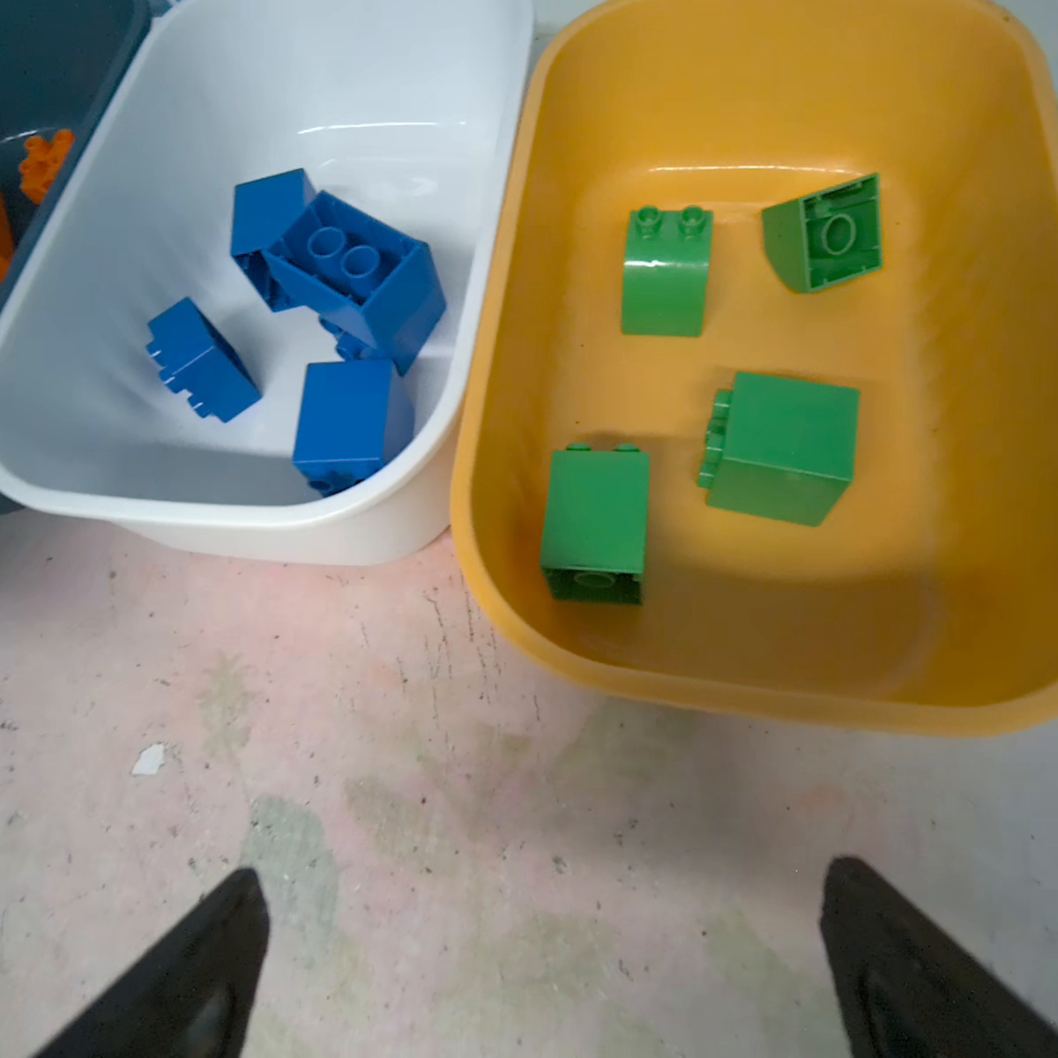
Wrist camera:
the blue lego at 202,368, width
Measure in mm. 28
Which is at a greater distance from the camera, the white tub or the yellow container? white tub
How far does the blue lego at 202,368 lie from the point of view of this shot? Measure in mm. 231
